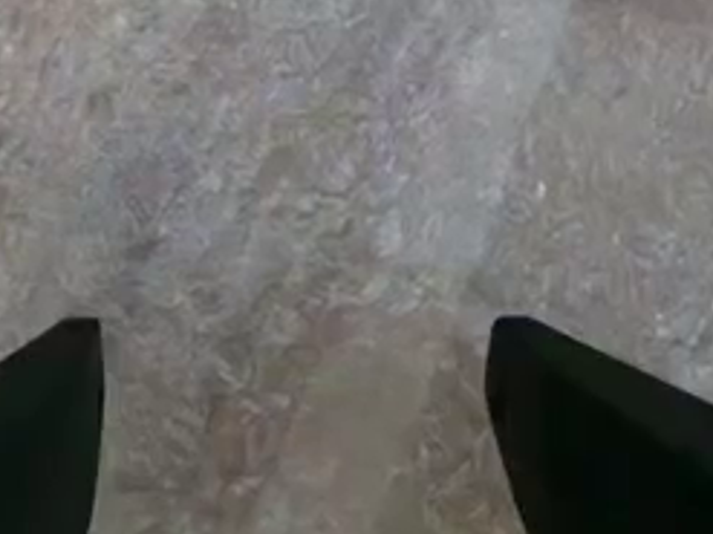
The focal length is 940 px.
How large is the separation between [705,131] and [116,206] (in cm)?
8.6

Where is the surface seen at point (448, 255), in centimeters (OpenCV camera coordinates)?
(1.3, -0.2, 13.8)

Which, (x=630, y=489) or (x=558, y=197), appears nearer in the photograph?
(x=630, y=489)

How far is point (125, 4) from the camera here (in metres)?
0.137

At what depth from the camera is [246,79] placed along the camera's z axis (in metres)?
0.138

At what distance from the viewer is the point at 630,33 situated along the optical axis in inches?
5.49

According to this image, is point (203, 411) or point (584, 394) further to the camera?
point (203, 411)

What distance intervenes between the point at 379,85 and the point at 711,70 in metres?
0.047

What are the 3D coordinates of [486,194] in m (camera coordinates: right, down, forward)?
(0.018, -0.011, 0.138)

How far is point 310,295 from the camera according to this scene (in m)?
0.137

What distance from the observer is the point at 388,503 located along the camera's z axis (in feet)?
0.451

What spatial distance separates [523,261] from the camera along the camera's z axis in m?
0.138

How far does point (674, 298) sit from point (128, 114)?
3.26 inches

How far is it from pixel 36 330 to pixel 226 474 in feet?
0.116

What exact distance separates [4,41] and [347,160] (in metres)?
0.056

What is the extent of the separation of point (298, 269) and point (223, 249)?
0.011 metres

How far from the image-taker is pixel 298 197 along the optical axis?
138mm

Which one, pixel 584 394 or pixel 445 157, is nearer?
pixel 584 394

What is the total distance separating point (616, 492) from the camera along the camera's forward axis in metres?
0.084

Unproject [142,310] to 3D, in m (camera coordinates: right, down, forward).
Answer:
(-0.032, 0.006, 0.137)

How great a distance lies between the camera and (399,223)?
5.43 inches
